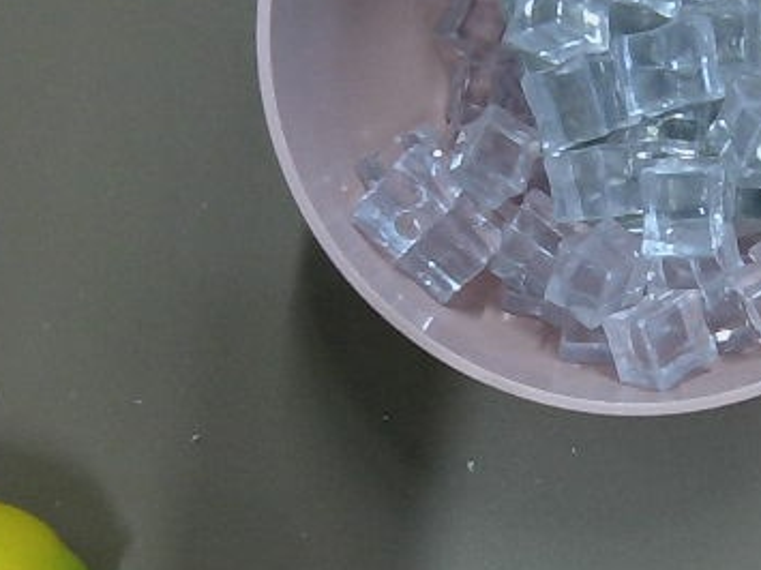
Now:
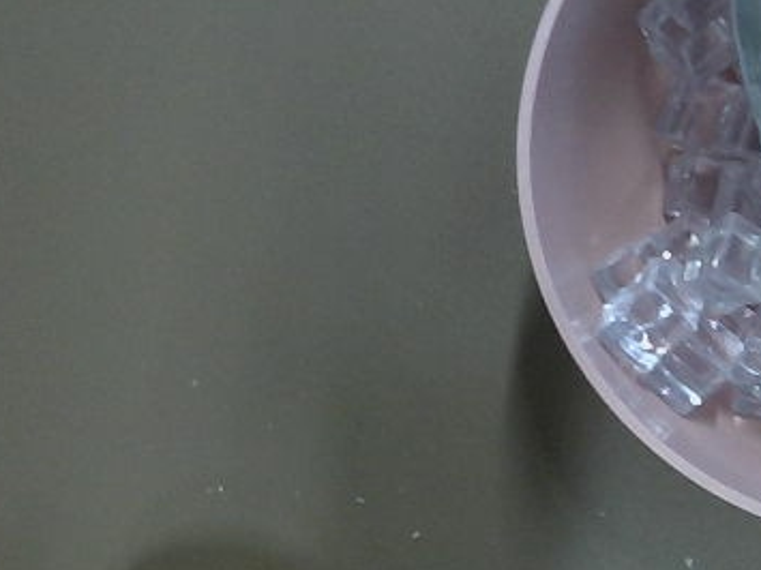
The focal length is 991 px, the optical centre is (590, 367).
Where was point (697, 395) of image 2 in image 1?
[458, 284]
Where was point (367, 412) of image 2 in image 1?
[149, 313]
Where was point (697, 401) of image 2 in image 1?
[456, 289]
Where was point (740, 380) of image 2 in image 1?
[504, 273]
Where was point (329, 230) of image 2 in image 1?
[112, 128]
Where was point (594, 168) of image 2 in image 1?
[364, 60]
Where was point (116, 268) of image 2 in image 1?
out of view
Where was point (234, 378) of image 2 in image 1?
[11, 276]
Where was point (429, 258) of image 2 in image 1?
[215, 159]
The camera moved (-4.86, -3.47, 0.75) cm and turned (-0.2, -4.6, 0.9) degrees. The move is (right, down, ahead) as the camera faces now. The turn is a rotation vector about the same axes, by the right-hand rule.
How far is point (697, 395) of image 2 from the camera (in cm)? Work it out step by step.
In image 1: (458, 284)
Lens distortion: small
Corrected for the turn = (458, 284) rotated by (0.2, 4.6, -0.9) degrees = (537, 283)
Shift in x = 537 - 697 = -160 px
Pixels from centre = 537 - 590 = -53 px
Depth = (focal length · move right - pixels from centre · move ahead) / shift = (991 · (-4.86) - (-53) · 0.75) / (-160) = (-4816.26 - (-39.75)) / (-160) = -4776.51 / (-160) = 29.9 cm
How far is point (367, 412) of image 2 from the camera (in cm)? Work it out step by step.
In image 1: (149, 313)
Lens distortion: small
Corrected for the turn = (149, 313) rotated by (0.2, 4.6, -0.9) degrees = (240, 317)
Shift in x = 240 - 367 = -127 px
Pixels from centre = 240 - 590 = -350 px
Depth = (focal length · move right - pixels from centre · move ahead) / shift = (991 · (-4.86) - (-350) · 0.75) / (-127) = (-4816.26 - (-262.5)) / (-127) = -4553.76 / (-127) = 35.9 cm
